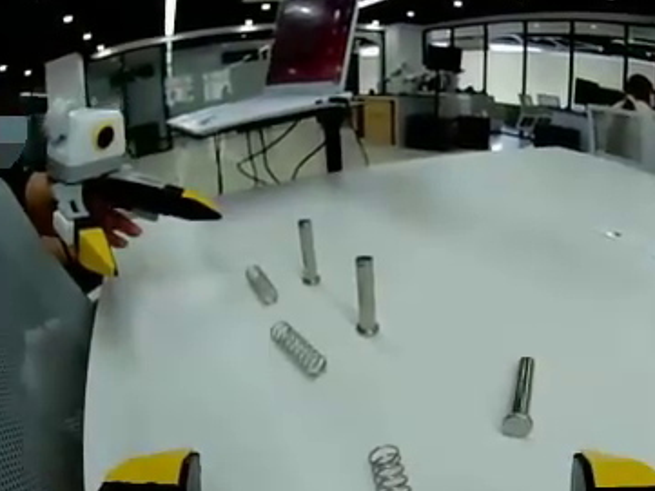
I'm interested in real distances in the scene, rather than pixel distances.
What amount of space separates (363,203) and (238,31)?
5.763 metres

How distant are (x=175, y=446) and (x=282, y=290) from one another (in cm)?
18.1

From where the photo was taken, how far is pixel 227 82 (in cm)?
534.0

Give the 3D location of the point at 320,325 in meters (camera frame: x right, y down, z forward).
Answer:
(-0.006, 0.061, 0.292)

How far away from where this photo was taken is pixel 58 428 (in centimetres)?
21.2

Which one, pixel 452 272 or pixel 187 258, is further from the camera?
pixel 187 258

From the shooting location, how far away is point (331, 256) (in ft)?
1.343

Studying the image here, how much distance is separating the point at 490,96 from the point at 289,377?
18.601 feet

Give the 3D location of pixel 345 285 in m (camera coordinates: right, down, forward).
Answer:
(0.016, 0.036, 0.348)

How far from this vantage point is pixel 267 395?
22.6cm

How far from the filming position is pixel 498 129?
4818mm

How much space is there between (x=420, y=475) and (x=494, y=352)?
11.3 cm

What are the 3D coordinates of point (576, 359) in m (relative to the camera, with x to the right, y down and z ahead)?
(0.171, 0.076, 0.217)

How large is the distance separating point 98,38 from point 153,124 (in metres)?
1.746

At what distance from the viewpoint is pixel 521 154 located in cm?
94.4

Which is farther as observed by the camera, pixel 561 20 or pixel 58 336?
pixel 561 20

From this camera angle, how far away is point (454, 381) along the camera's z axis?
219 millimetres

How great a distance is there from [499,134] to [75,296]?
17.545ft

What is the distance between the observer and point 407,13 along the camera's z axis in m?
5.456

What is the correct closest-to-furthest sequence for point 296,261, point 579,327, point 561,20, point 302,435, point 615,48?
point 302,435, point 579,327, point 296,261, point 615,48, point 561,20

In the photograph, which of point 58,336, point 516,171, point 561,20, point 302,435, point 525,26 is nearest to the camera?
point 302,435

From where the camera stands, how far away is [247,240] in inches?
18.80

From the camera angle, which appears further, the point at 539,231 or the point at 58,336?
the point at 539,231
